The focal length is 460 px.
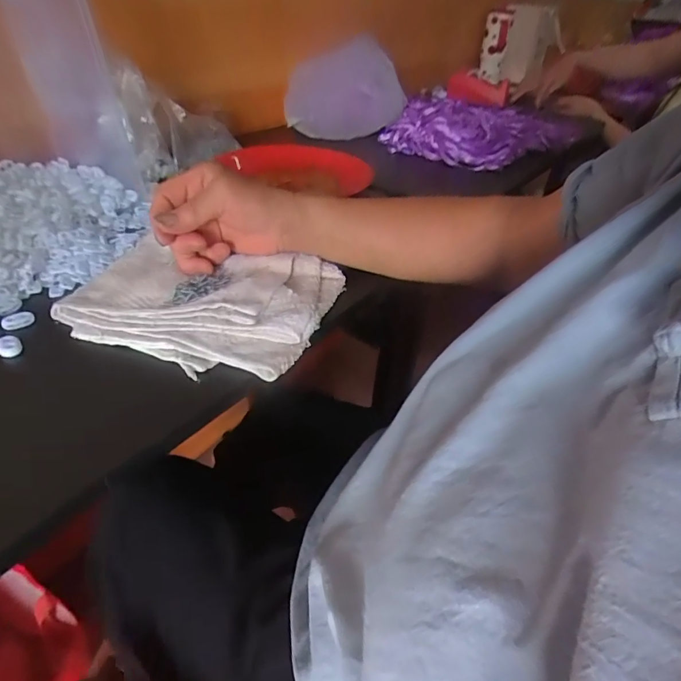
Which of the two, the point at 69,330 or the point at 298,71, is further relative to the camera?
the point at 298,71

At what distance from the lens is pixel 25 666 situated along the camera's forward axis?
2.438ft

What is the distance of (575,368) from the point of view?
0.203m

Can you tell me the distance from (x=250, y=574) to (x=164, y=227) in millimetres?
287

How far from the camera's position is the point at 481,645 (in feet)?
0.492

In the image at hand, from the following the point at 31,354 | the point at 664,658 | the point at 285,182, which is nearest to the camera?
the point at 664,658

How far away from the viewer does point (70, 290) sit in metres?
0.421

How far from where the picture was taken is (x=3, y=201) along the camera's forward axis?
48.6 cm

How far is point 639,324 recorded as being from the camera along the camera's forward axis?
0.195 meters

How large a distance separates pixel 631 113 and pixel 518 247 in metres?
1.229

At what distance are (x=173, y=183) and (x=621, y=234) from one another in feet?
1.106

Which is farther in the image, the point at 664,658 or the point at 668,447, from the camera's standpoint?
the point at 668,447

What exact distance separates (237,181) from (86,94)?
0.344m

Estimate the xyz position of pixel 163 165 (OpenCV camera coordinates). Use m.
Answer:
(-0.259, -0.256, 0.670)

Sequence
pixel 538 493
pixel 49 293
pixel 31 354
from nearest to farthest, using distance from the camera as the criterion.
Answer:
pixel 538 493 < pixel 31 354 < pixel 49 293

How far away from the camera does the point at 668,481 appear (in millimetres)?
132

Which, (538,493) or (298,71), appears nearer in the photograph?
(538,493)

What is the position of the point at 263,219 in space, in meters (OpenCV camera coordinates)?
(-0.069, -0.109, 0.412)

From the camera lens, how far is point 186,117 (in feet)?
2.060

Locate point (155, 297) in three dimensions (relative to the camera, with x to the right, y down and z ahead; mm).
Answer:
(-159, -37, 393)

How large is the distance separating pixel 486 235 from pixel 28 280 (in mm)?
425

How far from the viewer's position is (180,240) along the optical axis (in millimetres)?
395

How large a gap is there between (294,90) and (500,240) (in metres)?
0.517
